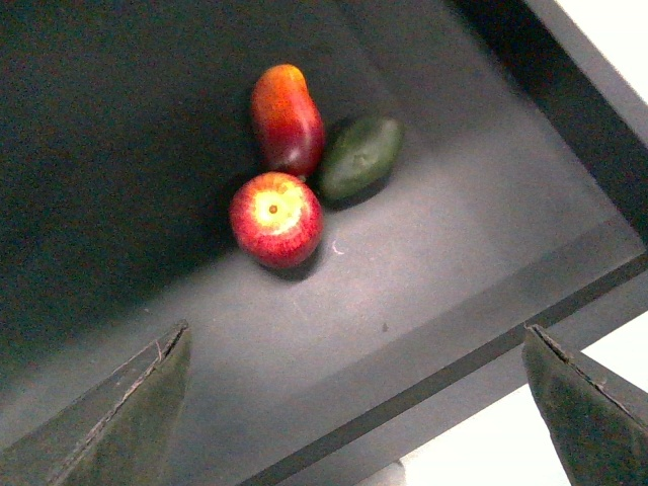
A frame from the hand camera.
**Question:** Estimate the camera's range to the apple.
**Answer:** 30.3 centimetres

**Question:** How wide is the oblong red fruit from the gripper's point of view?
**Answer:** 6.0 centimetres

